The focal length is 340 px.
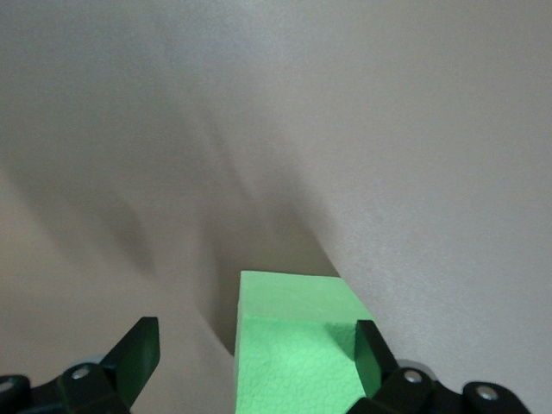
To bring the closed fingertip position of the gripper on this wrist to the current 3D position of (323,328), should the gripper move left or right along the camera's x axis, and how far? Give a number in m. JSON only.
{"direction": "right", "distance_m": 0.029}

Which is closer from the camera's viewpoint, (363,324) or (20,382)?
(20,382)

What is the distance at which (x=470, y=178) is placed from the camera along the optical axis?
0.623 feet

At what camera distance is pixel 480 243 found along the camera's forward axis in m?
0.196

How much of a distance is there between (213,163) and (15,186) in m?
0.114

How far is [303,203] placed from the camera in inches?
7.55

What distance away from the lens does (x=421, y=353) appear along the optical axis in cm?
20.8

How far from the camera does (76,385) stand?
0.322ft

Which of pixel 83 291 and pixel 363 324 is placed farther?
pixel 83 291

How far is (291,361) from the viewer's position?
141 millimetres

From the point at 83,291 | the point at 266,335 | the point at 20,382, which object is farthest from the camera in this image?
the point at 83,291

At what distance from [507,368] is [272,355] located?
16.8 centimetres

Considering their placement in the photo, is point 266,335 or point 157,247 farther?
point 157,247

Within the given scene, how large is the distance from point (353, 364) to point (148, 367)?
0.285ft

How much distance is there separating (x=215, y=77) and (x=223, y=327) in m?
0.146

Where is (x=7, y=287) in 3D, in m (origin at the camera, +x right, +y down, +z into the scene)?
(-0.163, 0.046, 0.200)

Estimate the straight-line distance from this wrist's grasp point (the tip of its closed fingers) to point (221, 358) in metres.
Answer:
0.059

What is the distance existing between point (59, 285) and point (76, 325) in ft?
0.088

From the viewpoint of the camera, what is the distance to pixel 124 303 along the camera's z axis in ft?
0.661

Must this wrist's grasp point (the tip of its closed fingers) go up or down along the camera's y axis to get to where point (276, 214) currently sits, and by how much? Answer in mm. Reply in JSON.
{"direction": "up", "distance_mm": 60}

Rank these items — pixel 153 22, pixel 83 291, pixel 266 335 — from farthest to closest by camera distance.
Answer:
1. pixel 83 291
2. pixel 153 22
3. pixel 266 335

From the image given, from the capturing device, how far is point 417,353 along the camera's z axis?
0.208m

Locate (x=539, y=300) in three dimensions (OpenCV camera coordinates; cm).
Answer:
(15.9, 5.5, 20.2)

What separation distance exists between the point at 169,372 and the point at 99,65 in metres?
0.185

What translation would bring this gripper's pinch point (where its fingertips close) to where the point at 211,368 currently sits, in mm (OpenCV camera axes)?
(-32, 37, 45)

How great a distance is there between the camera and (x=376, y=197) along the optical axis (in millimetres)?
191

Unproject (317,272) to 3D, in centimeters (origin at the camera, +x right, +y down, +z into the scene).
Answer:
(2.3, 3.7, 19.9)
